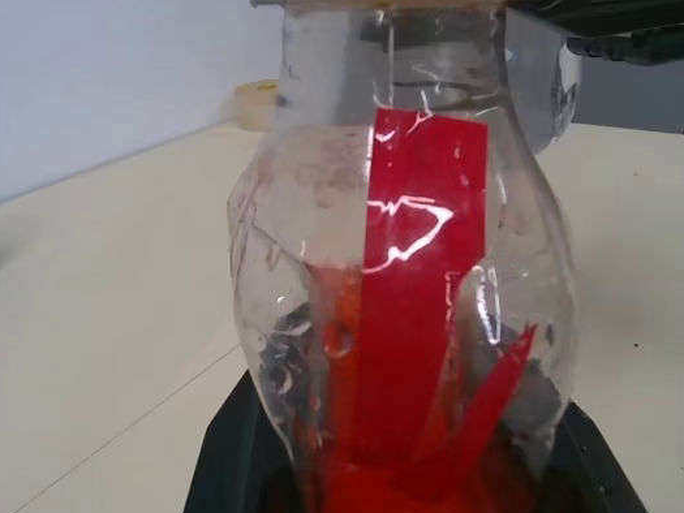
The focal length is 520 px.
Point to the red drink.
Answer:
(407,503)

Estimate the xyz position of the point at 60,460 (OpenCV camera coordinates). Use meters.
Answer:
(-0.136, 0.099, 0.242)

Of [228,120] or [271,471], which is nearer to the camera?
[271,471]

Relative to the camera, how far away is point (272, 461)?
6.2cm

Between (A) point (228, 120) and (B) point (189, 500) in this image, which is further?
(A) point (228, 120)

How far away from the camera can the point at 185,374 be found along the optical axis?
289 millimetres

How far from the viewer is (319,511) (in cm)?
6.1

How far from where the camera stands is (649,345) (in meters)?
0.280

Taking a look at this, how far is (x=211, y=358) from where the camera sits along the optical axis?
0.299m

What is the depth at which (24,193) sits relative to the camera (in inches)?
21.83

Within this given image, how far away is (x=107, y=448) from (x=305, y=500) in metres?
0.225

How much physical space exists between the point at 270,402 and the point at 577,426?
0.042 m

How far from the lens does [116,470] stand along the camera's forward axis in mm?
236

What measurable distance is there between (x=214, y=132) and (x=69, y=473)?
1.792ft

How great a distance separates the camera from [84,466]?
239 mm

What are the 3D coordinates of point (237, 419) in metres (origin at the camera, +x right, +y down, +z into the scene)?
(-0.014, 0.022, 0.067)

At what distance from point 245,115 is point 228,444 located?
713mm
